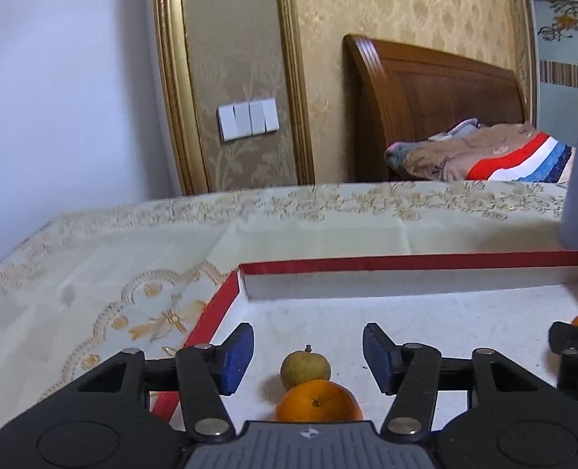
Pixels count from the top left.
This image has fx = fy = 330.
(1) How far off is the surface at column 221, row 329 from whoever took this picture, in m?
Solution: Approximately 0.227 m.
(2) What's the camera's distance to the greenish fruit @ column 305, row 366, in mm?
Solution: Its depth is about 172 mm.
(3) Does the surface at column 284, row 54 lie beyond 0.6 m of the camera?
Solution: Yes.
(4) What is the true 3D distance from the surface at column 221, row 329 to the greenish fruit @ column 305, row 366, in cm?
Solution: About 8.0 cm apart.
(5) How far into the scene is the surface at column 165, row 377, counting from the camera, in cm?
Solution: It's 8.8 cm away.
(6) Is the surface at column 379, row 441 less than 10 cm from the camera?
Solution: Yes.
